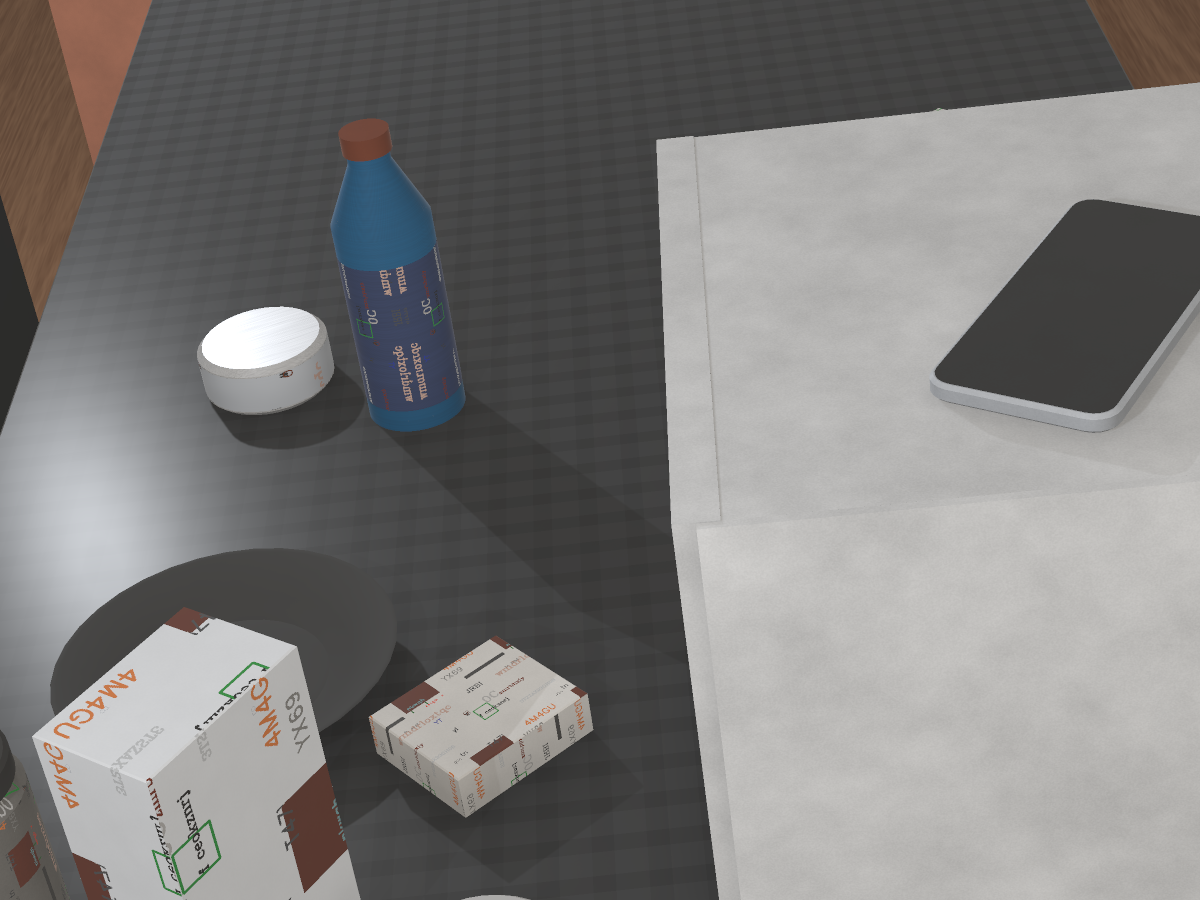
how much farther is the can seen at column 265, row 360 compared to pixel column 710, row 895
My estimate is 0.387 m.
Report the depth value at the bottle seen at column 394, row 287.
Looks like 1.350 m.
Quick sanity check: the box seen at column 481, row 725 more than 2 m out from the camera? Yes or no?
no
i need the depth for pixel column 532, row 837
Roughly 1.091 m.
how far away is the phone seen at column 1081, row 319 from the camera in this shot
That's 0.849 m.
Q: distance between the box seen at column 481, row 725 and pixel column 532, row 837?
Around 0.066 m, point to point.
